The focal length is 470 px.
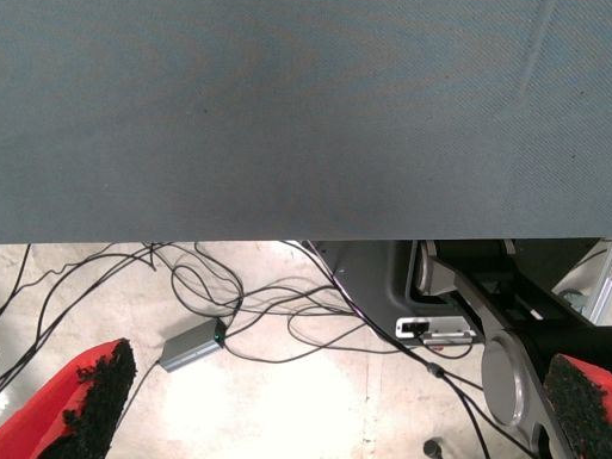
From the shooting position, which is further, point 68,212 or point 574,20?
point 68,212

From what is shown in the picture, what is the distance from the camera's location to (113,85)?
7.31 inches

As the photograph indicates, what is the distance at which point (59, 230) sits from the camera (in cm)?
21.9

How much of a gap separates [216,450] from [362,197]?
1.800 meters

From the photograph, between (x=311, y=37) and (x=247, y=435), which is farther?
(x=247, y=435)

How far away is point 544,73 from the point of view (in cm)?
18.8

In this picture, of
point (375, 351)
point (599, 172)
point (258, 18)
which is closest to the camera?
point (258, 18)

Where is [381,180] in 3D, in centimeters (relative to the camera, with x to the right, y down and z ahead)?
(3.4, -2.2, 21.0)

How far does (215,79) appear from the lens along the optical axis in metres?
0.186

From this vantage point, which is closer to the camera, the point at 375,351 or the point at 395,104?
the point at 395,104

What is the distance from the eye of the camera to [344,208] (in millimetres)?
217

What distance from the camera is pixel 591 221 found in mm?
224

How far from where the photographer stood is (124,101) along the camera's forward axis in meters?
0.189

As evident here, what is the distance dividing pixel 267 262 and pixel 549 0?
116.1 cm

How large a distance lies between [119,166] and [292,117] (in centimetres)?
7.9

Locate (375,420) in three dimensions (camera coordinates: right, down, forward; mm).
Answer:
(252, 697, 1658)

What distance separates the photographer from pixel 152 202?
213mm

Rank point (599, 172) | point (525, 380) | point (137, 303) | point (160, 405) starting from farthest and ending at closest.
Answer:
point (160, 405) → point (137, 303) → point (525, 380) → point (599, 172)

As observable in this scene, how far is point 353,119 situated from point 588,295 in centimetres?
140.0

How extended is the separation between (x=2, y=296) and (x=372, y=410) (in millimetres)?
1256

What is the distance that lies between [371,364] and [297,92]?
143.1cm

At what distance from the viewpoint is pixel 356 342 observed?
145.9 centimetres

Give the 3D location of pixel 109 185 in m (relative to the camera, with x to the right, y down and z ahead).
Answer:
(-0.088, -0.020, 0.208)
